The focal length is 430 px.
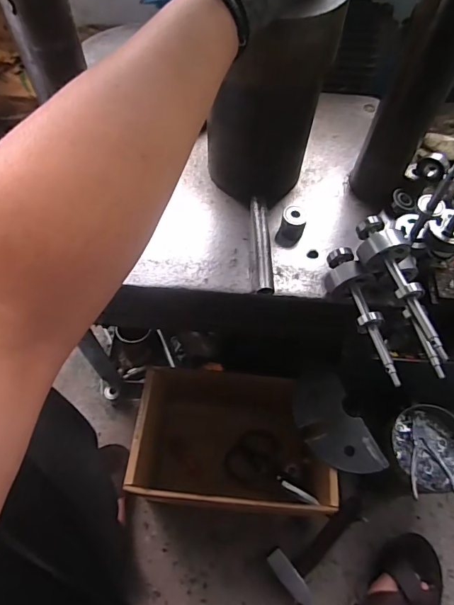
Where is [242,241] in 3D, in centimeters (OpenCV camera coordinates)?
(2.0, -7.9, 54.1)

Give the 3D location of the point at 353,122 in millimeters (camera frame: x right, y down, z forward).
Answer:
(197, -283, 649)

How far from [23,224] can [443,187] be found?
435 mm

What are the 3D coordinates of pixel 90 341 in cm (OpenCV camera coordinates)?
(-22.7, 6.3, 72.2)

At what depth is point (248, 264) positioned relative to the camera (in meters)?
0.525

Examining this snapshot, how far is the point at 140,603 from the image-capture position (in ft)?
2.480

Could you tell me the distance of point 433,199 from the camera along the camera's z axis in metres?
0.478

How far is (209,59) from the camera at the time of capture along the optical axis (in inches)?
10.35

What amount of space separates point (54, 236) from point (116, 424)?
76.4 centimetres

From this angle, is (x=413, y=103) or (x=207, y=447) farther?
(x=207, y=447)

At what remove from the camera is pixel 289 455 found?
832 mm

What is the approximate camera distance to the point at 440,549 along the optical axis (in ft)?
2.628

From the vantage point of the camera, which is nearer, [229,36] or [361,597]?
[229,36]

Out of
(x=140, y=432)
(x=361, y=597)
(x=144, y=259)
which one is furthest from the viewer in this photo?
(x=361, y=597)

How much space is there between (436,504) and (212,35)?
0.893 meters

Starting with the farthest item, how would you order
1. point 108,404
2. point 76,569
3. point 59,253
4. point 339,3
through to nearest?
1. point 108,404
2. point 76,569
3. point 339,3
4. point 59,253

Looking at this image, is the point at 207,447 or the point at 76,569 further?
the point at 207,447

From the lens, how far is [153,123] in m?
0.229

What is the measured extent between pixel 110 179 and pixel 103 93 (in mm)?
51

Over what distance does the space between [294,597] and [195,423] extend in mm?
330

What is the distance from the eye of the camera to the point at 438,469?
67.3cm

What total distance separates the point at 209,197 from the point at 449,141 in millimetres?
426

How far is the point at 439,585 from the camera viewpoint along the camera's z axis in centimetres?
76.2
